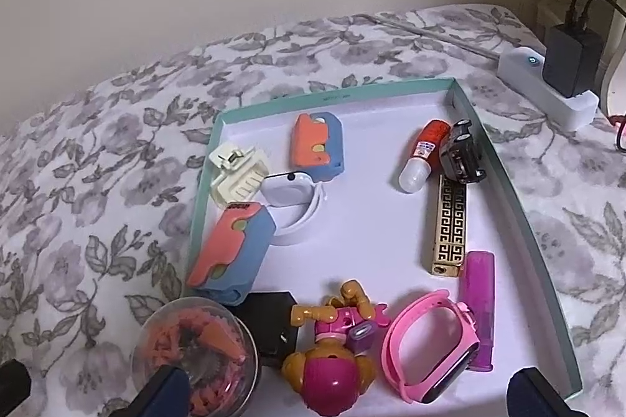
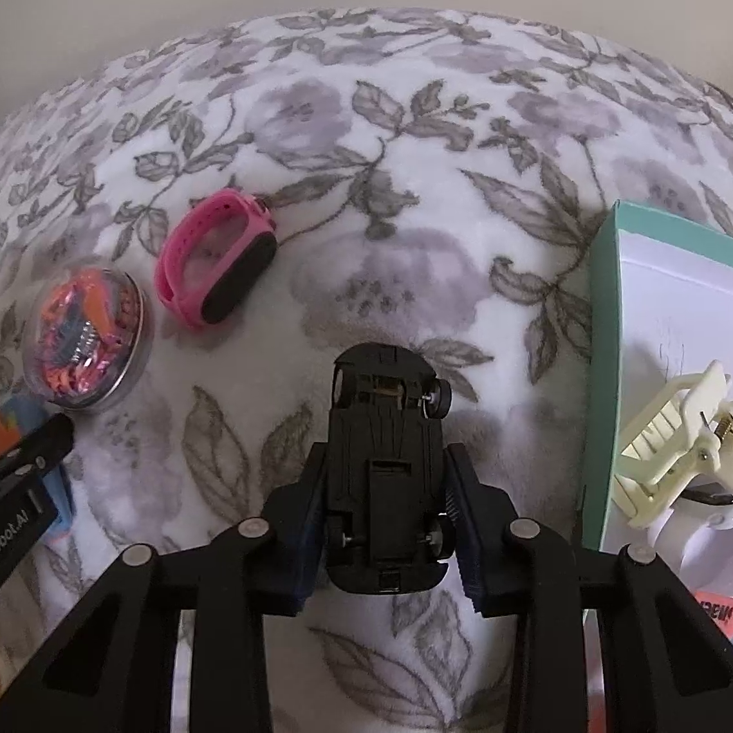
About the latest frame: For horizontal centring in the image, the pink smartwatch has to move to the right.
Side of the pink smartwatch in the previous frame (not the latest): right.
